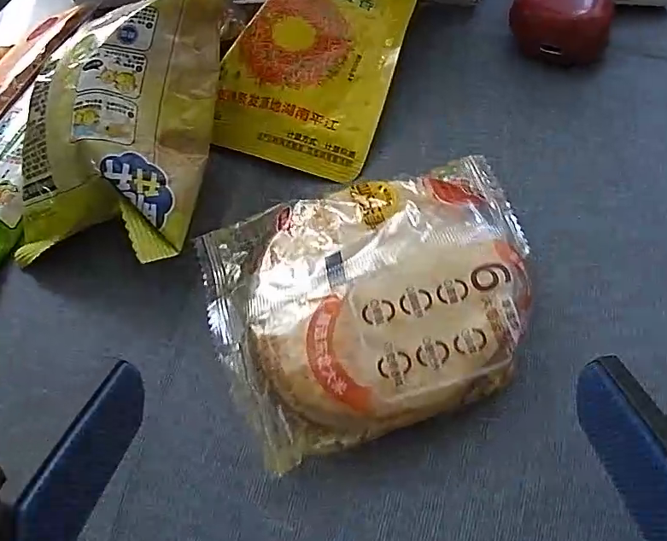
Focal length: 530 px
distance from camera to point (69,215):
17.5 cm
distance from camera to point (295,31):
19.2 cm
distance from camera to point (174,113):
17.0 cm
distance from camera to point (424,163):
18.4 cm
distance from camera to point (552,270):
15.2 cm
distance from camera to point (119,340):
16.7 cm
